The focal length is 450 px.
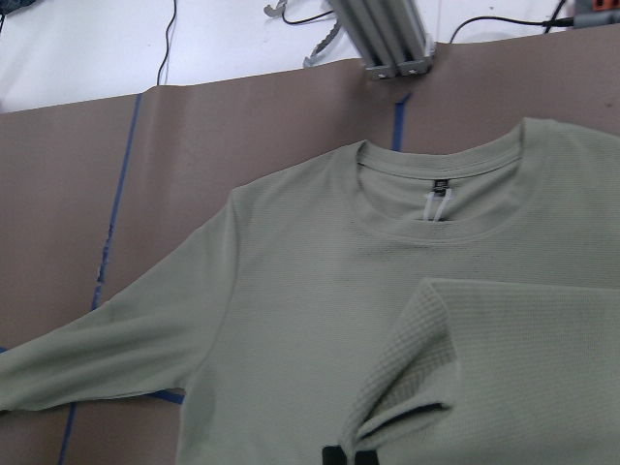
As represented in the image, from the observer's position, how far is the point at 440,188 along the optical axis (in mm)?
423

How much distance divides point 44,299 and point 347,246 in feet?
1.465

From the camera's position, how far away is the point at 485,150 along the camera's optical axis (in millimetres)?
415

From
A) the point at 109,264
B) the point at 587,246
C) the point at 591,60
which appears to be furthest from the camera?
the point at 109,264

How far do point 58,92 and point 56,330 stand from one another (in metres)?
0.500

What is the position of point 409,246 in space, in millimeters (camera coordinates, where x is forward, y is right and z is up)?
(419, 92, -14)

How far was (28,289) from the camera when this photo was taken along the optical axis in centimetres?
63.6

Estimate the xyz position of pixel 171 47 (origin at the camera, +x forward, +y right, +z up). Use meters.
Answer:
(0.734, -0.228, 0.301)

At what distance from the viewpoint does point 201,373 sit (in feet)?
1.585

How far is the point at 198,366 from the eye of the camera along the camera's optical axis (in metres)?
0.487

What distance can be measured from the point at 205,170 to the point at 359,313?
265 mm

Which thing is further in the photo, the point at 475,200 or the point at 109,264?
the point at 109,264

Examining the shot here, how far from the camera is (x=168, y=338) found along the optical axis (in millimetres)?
513

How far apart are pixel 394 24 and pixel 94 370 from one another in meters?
0.508

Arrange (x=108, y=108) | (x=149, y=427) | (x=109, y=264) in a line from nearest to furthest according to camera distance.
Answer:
(x=149, y=427), (x=109, y=264), (x=108, y=108)

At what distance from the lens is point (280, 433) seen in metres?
0.424

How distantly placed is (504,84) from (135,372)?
501 mm

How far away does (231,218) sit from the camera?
51.6cm

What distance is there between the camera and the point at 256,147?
527mm

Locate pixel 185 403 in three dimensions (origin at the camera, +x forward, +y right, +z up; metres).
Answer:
(0.481, -0.135, -0.185)

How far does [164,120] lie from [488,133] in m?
0.412

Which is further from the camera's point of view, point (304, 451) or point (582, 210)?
point (304, 451)

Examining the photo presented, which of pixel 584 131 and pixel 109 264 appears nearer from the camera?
pixel 584 131
